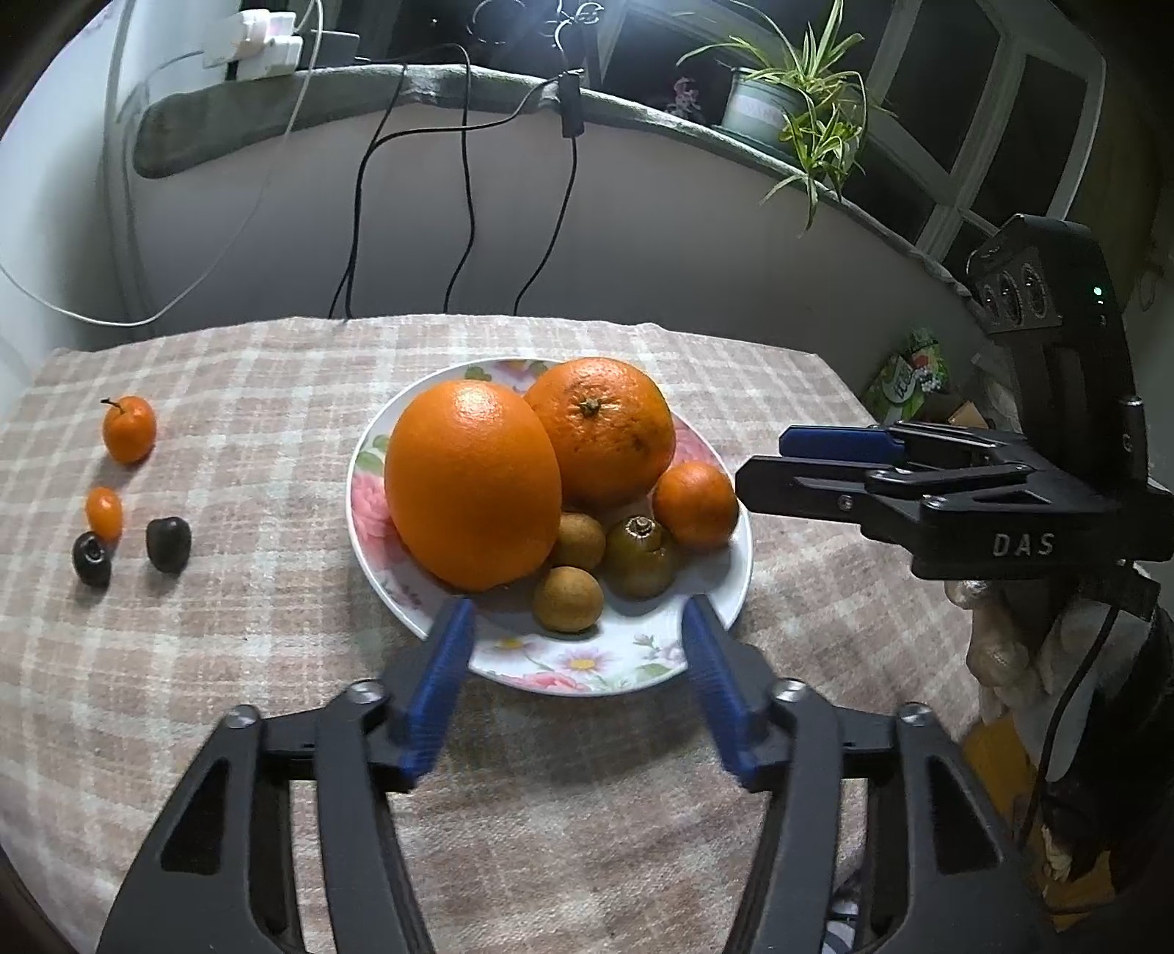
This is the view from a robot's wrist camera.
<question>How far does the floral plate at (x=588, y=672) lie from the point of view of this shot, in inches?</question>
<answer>5.5 in.</answer>
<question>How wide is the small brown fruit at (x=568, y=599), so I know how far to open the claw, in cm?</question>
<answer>2.6 cm.</answer>
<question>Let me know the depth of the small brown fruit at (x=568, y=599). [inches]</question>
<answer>6.2 in.</answer>
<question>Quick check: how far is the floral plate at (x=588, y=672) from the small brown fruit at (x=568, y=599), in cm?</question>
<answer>2.8 cm.</answer>
